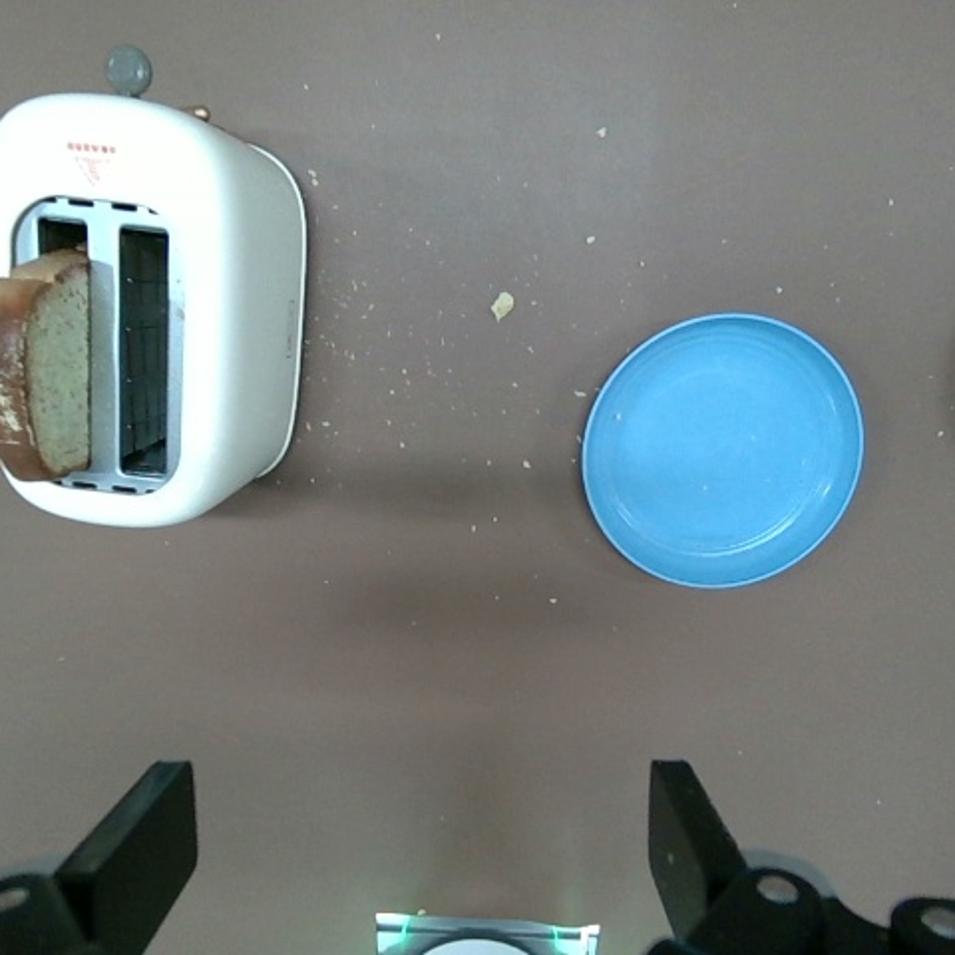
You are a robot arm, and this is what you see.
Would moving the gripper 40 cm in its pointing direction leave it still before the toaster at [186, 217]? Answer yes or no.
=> no
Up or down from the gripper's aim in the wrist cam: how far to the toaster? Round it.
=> up 18 cm
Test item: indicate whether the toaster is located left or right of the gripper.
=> left
